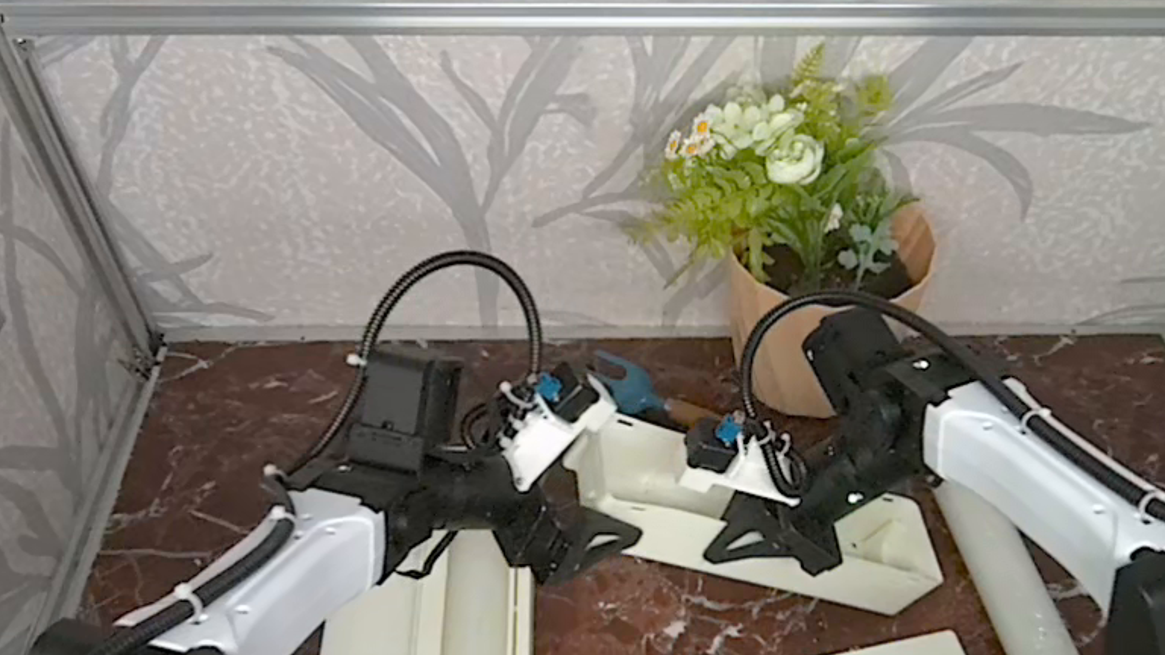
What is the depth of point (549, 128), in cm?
108.0
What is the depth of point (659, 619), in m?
1.01
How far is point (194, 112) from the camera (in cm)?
105.7
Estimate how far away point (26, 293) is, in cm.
105.6
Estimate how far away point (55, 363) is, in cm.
111.0
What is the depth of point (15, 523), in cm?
104.1
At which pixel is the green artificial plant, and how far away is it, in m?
(803, 176), 0.938 m
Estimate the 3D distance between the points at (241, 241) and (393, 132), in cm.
22.3
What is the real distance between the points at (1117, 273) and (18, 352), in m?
1.12
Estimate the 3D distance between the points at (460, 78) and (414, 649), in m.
0.52
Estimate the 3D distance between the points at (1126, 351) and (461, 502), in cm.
80.5
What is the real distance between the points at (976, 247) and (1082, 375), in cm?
17.9
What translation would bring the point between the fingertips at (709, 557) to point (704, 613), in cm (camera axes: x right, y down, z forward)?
0.4, 6.4, 11.4
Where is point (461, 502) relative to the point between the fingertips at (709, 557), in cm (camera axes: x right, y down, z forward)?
-18.2, -5.1, -11.9
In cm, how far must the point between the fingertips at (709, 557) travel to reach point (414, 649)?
24.8
